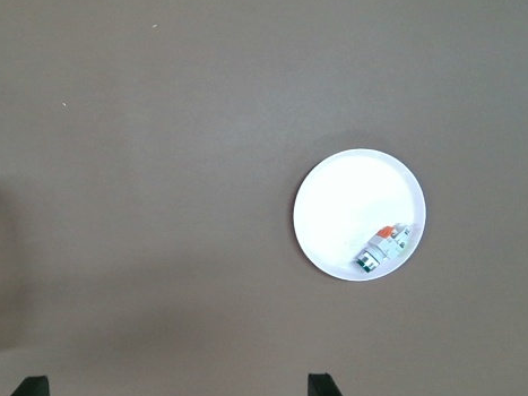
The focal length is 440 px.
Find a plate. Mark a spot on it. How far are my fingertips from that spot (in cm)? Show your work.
Where the fingertips would meet: pixel (179, 382), depth ≈ 16.4 cm
Plate: pixel (360, 190), depth ≈ 62.1 cm
Ahead = object depth − fingertip depth = 62.1 − 16.4 = 45.7 cm
Right of the fingertips ≈ 22.6 cm
Down from the fingertips ≈ -10.7 cm
Distance = √(ahead² + right² + down²) = √(45.7² + 22.6² + (-10.7)²) = 52.1 cm
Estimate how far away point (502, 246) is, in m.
0.629
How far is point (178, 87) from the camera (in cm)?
61.4
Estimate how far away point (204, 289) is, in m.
0.639
